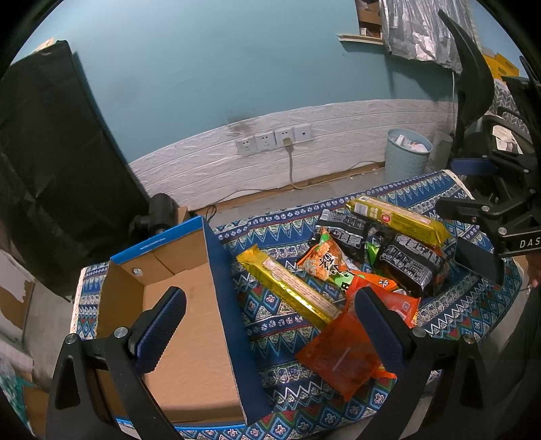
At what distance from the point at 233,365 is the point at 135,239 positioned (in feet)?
2.62

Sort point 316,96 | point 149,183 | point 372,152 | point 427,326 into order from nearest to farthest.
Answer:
point 427,326, point 316,96, point 149,183, point 372,152

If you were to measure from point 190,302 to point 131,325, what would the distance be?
0.13 meters

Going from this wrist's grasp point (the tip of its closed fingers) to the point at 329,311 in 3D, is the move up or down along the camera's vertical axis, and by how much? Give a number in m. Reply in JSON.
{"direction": "down", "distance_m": 0.082}

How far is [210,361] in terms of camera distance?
0.27 meters

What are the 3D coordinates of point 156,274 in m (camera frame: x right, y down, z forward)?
(-0.237, 0.098, 0.382)

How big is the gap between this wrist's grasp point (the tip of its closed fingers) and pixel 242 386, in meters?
0.13

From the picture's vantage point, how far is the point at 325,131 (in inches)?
33.41

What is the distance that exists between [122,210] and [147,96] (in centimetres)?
47.0

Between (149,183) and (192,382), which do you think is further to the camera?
(149,183)

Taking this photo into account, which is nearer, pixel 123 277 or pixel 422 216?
pixel 422 216

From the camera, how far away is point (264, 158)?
2.978 feet

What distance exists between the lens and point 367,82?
675 mm

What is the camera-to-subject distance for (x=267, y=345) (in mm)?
266

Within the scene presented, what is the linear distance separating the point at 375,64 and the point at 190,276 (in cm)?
104.7

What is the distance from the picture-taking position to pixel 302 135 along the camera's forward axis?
84.9cm

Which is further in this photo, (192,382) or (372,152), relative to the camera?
(372,152)

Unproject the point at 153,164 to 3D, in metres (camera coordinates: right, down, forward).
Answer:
(-0.523, -0.288, 0.802)

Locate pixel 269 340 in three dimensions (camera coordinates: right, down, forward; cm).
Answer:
(0.1, 16.2, 27.0)

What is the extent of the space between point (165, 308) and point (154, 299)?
36.4cm

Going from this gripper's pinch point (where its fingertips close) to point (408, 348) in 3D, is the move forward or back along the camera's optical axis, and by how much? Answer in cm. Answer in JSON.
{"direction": "back", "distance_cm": 7.6}

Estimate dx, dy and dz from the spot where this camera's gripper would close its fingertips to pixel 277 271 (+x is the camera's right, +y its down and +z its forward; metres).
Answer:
(0.013, 0.031, 0.181)

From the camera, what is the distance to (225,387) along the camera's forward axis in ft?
0.78

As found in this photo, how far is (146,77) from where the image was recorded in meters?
0.52

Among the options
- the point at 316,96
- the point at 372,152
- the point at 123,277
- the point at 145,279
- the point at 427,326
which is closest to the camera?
the point at 427,326

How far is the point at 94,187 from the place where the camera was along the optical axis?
531 mm

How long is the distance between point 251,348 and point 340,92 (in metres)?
0.94
